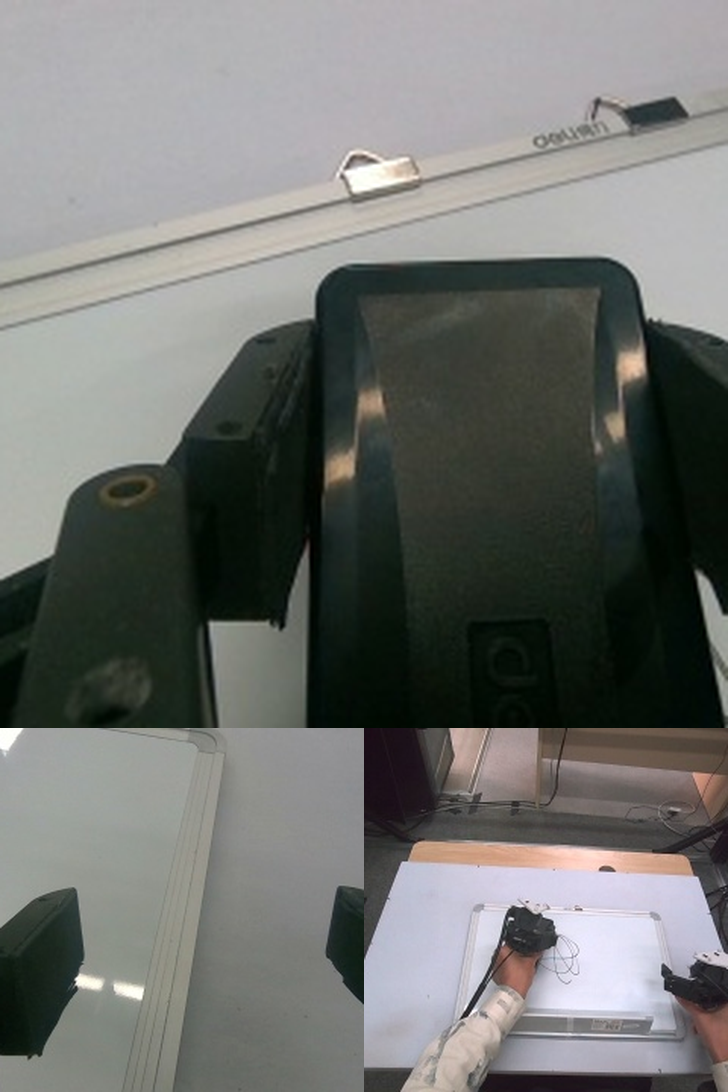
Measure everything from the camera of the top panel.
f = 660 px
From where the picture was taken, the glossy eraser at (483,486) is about 3.2 inches away.
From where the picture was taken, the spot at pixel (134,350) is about 5.9 inches away.
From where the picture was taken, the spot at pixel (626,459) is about 3.2 inches away.
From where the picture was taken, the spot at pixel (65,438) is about 5.5 inches away.
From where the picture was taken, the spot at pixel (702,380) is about 3.2 inches away.
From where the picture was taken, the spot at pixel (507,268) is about 3.8 inches away.
